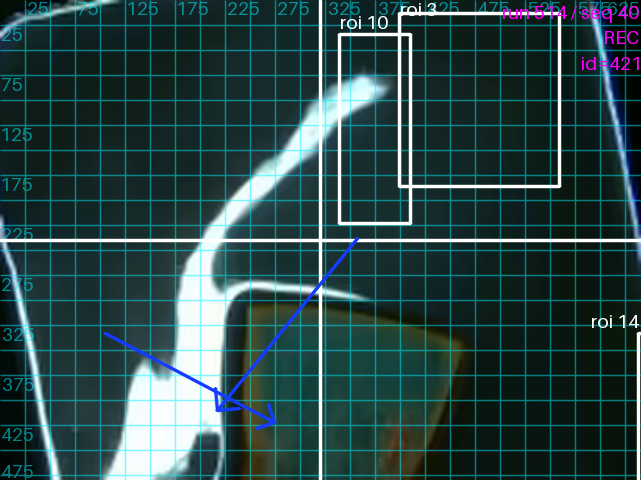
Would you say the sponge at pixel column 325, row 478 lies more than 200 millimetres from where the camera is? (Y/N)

Y

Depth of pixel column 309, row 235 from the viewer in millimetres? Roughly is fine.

about 296 millimetres

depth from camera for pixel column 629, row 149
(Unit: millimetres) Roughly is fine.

about 300 millimetres

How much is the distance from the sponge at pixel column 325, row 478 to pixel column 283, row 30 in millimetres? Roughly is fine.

about 124 millimetres

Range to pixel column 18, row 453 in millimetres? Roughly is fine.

about 280 millimetres

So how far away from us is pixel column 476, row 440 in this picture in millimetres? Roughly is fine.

about 290 millimetres

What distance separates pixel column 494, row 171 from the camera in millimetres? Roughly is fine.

about 299 millimetres

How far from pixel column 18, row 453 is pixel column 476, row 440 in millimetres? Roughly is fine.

about 124 millimetres

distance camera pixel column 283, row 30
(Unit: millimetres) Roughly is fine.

about 302 millimetres

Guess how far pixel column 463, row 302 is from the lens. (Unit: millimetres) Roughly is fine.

about 294 millimetres

